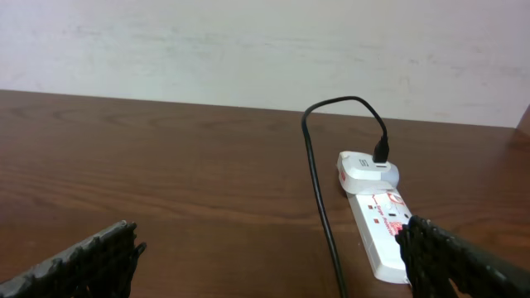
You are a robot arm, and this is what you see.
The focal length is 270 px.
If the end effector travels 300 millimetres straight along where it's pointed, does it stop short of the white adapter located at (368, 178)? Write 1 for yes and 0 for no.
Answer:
0
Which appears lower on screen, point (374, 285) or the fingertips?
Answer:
Point (374, 285)
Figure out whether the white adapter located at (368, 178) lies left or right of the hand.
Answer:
Right
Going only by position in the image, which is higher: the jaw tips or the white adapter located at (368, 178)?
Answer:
The white adapter located at (368, 178)
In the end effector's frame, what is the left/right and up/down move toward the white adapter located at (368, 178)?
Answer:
Right 129 millimetres, down 100 millimetres
